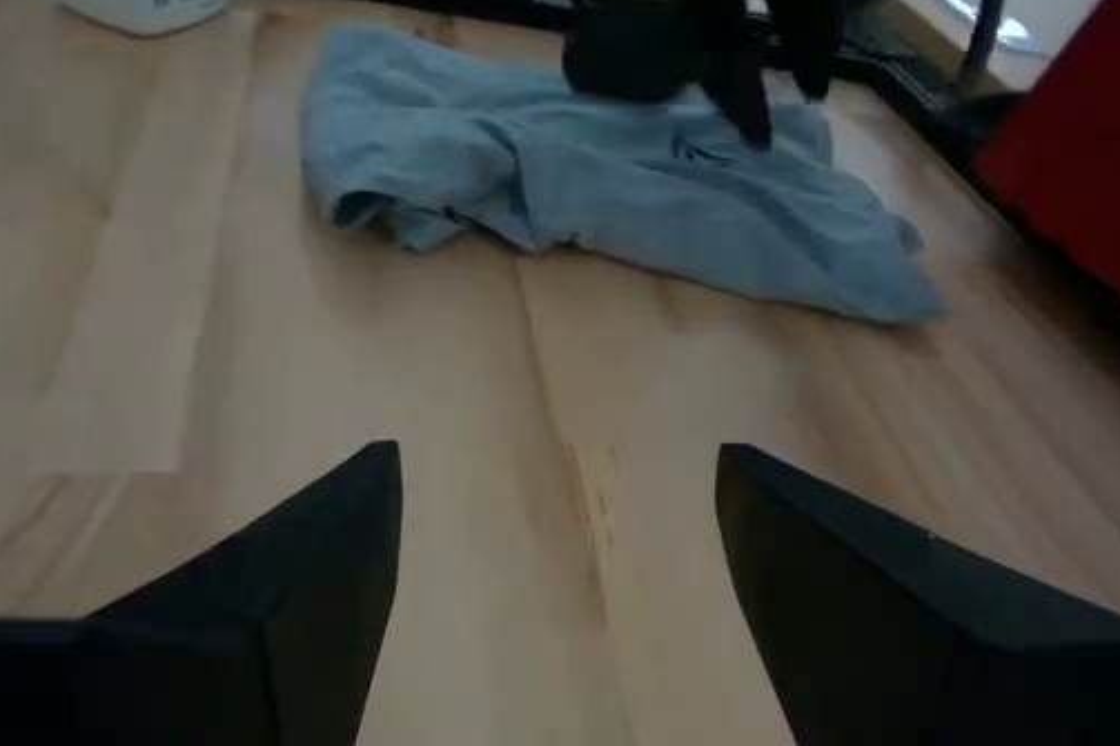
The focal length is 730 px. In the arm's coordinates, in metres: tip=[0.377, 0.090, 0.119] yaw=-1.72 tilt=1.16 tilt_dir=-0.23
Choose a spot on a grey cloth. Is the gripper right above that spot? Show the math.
Grey cloth: at (457, 145)
Spot straight below the gripper: (444, 740)
Gap right in the image: about -0.012 m
Gap up in the image: about 0.230 m
Image right, in the arm's axes = (cos(yaw), sin(yaw)) = (cos(-1.72), sin(-1.72)) = (-0.149, -0.989)
Image up, in the arm's axes = (-sin(yaw), cos(yaw)) = (0.989, -0.149)
Move = gap right * image right + gap up * image up = -0.012 * (-0.149, -0.989) + 0.230 * (0.989, -0.149) = (0.229, -0.022) m
Goal = tip + move = (0.377, 0.090) + (0.229, -0.022) = (0.606, 0.068) m
Length of the move = sqrt(0.229^2 + (-0.022)^2) = 0.230 m
Lined up (within 0.02 m)? 0.230 >= 0.02, so no
